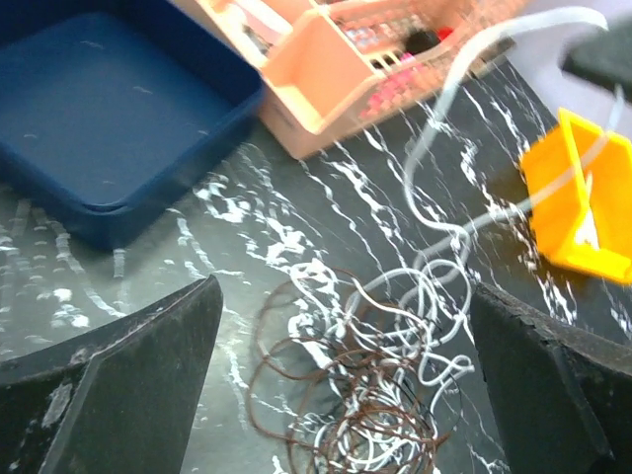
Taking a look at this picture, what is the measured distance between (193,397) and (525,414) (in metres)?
0.092

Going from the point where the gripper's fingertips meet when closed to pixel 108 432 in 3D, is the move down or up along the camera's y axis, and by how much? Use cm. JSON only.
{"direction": "down", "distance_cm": 1.9}

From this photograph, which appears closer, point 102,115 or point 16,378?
point 16,378

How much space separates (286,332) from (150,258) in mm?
115

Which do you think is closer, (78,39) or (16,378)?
(16,378)

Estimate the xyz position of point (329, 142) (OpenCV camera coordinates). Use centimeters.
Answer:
(1.4, -9.4, 42.7)

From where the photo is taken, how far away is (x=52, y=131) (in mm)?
339

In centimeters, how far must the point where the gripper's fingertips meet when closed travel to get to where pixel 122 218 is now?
19.4

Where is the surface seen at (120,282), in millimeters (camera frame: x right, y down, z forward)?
(-136, 32, 308)

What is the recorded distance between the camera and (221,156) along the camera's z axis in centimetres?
37.2

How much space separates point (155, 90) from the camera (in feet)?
1.276

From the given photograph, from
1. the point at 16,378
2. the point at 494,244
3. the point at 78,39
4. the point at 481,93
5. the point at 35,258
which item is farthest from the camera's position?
the point at 481,93

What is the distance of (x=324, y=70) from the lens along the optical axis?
41.0 centimetres

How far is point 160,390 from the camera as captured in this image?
0.350 ft

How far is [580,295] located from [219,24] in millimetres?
476

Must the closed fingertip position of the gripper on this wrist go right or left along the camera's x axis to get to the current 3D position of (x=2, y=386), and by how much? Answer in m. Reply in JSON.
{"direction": "left", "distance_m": 0.053}

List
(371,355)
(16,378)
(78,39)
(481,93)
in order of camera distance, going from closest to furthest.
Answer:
(16,378) < (371,355) < (78,39) < (481,93)

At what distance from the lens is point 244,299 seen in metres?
0.332

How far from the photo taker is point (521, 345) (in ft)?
0.336

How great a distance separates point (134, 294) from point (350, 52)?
267 mm

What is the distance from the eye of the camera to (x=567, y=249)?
16.94 inches

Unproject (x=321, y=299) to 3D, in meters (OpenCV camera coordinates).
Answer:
(0.005, 0.052, 0.354)

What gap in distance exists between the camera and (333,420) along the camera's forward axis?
313 mm

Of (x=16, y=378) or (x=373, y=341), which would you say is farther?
(x=373, y=341)

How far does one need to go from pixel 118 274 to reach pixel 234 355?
0.100 meters

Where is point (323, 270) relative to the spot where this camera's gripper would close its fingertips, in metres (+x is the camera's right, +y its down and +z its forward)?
(-0.002, 0.009, 0.218)

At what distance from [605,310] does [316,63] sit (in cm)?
42.6
